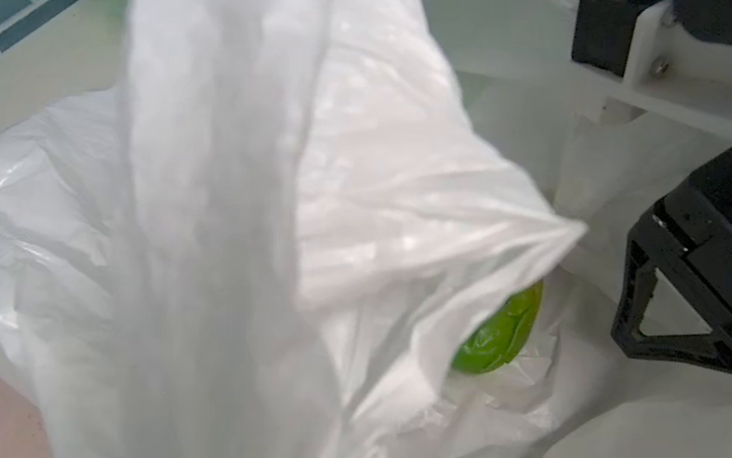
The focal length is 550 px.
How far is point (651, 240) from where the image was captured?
194 millimetres

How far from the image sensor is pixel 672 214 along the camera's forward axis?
0.187 m

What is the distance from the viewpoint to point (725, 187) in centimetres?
18.2

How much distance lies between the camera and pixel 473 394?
0.966 feet

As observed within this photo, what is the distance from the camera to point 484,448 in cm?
27.8

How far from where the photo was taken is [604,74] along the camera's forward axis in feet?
0.686

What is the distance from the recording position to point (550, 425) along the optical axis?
281mm

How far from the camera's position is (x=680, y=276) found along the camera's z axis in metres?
0.190

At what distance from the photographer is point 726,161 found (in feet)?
0.616
